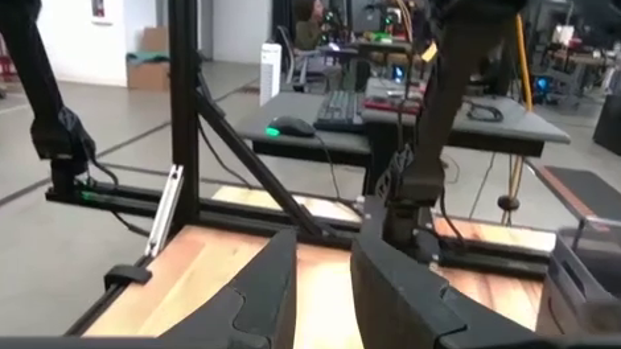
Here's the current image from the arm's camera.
> From point (523, 110), how far is point (144, 146)?
A. 0.684 m
B. 1.393 m
C. 2.836 m
C.
> From point (4, 146), how far is point (381, 134)?
A. 2.318 m
B. 3.287 m
B.
> From point (485, 238), how far is point (8, 184)?
A. 1.394 m
B. 11.960 m
C. 2.853 m
D. 5.842 m
C.
> I'd like the distance from the camera to point (485, 238).
A. 1.638 m
B. 0.750 m
C. 1.108 m
D. 0.508 m
B.
> I'd like the distance from the camera to point (523, 110).
A. 0.699 m
B. 1.145 m
B.
> Need depth of point (144, 146) from the camera.
A. 2.340 m
B. 3.287 m
B.
> camera to point (381, 134) distance pls
A. 0.991 m
B. 0.474 m
A.
